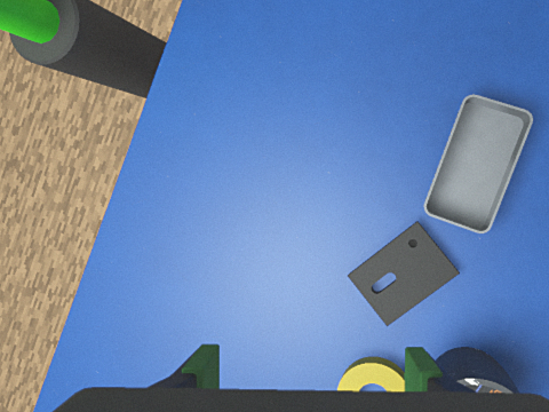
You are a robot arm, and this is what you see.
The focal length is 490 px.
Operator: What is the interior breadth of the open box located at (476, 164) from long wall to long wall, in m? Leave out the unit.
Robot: 0.06
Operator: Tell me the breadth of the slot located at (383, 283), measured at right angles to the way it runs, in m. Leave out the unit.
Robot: 0.01
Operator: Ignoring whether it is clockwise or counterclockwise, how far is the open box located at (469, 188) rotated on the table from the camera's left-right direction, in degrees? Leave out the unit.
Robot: 71
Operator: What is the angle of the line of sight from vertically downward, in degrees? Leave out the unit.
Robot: 17
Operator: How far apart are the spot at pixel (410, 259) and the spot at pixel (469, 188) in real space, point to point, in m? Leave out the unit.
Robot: 0.09
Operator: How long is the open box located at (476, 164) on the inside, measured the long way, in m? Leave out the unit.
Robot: 0.11
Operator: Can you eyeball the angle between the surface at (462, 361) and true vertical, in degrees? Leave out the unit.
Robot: 3
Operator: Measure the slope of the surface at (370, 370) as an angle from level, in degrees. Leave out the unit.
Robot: 1
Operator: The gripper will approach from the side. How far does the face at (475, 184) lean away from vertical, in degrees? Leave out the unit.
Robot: 90
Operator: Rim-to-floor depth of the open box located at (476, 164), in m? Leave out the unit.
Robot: 0.03
